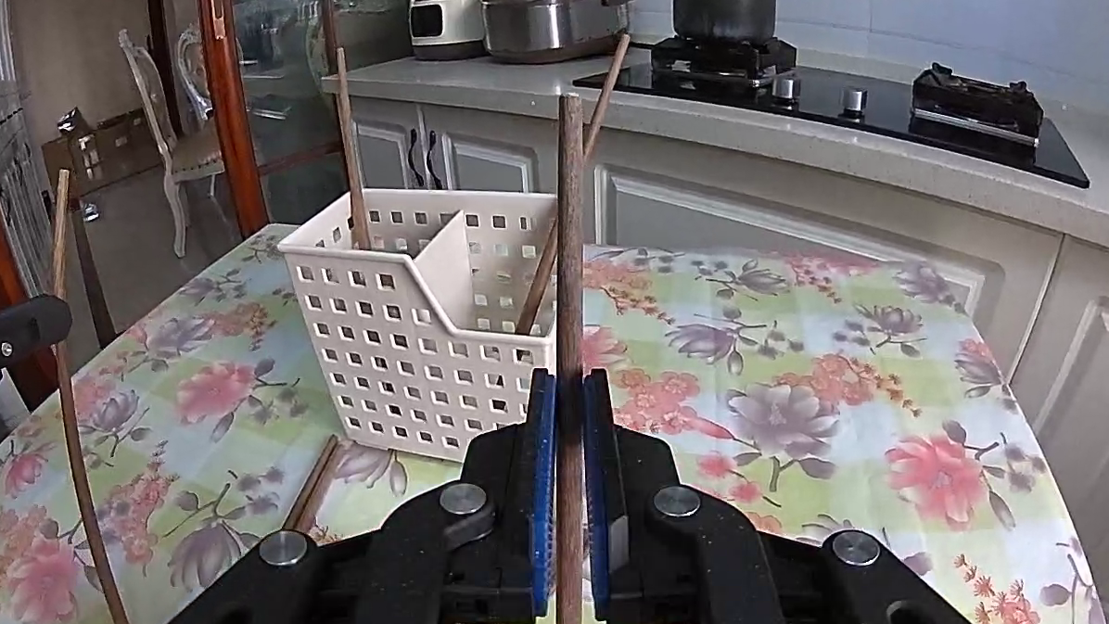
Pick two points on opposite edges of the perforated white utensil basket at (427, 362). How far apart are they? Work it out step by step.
Physical size ≈ 16.1 cm
Edge pixels: (416, 452), (417, 190)
Apparent size = sqrt((417 - 416)^2 + (452 - 190)^2) = 262 px
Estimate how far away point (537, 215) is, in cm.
32.6
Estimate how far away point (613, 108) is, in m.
0.808
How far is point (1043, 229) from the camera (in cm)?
48.9
